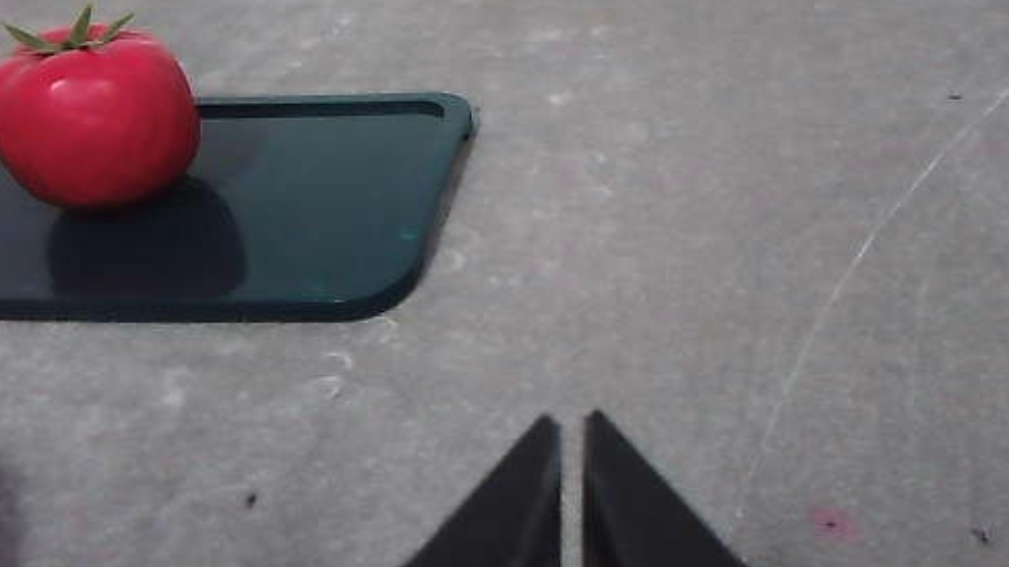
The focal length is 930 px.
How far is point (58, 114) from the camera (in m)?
0.347
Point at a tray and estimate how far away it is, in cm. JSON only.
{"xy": [309, 207], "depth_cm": 38.3}
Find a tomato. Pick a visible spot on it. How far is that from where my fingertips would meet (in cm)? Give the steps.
Where the fingertips would meet: at (573, 444), depth ≈ 12.3 cm
Tomato: at (87, 110), depth ≈ 34.9 cm
Ahead = object depth - fingertip depth = 34.9 - 12.3 = 22.6 cm
Right of the fingertips ≈ -17.9 cm
Down from the fingertips ≈ -7.1 cm
Straight-line distance = √(ahead² + right² + down²) = √(22.6² + (-17.9)² + (-7.1)²) = 29.7 cm
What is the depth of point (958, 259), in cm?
33.5
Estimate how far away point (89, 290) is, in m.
0.345
